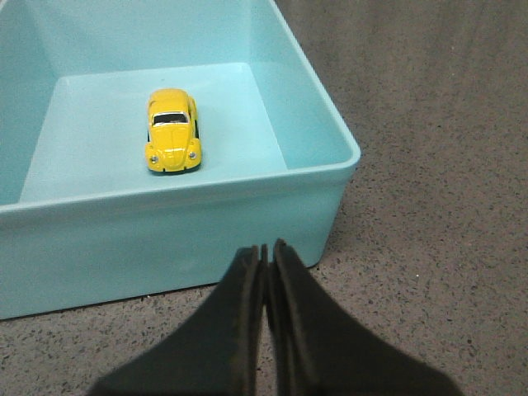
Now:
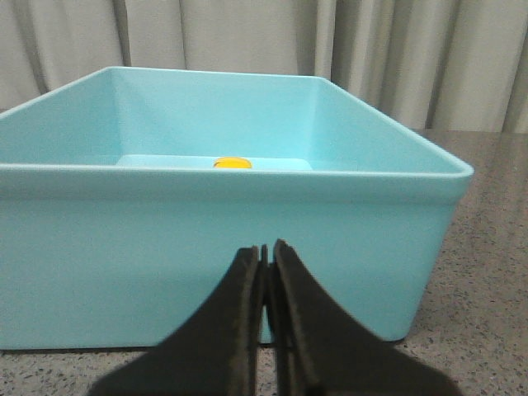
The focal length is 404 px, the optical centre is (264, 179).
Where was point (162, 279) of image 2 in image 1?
[112, 263]
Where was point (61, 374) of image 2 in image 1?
[50, 332]
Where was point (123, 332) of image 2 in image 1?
[91, 296]
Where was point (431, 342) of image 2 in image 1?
[338, 262]
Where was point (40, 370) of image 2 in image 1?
[33, 332]
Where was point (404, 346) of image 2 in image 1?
[317, 268]
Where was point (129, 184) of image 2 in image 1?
[60, 214]
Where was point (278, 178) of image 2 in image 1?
[190, 191]
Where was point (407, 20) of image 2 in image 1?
out of view
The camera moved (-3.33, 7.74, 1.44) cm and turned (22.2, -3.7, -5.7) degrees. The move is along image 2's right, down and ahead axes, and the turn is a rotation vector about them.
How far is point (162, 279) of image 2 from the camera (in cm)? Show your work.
Match in image 1: (112, 263)
Lens distortion: small
Corrected for the turn = (112, 263) rotated by (-22.2, 3.7, 5.7) degrees = (102, 428)
Parallax in y = 428 - 279 = 149 px
Pixels from centre = 428 - 179 = 249 px
Depth = (focal length · move down - pixels from centre · move ahead) / parallax = (404 · 7.74 - 249 · 1.44) / 149 = (3126.96 - 358.56) / 149 = 2768.4 / 149 = 18.6 cm
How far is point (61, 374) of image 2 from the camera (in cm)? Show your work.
Match in image 1: (50, 332)
Lens distortion: small
Corrected for the turn = (50, 332) rotated by (-22.2, 3.7, 5.7) degrees = (8, 514)
Parallax in y = 514 - 374 = 140 px
Pixels from centre = 514 - 179 = 335 px
Depth = (focal length · move down - pixels from centre · move ahead) / parallax = (404 · 7.74 - 335 · 1.44) / 140 = (3126.96 - 482.4) / 140 = 2644.56 / 140 = 18.9 cm
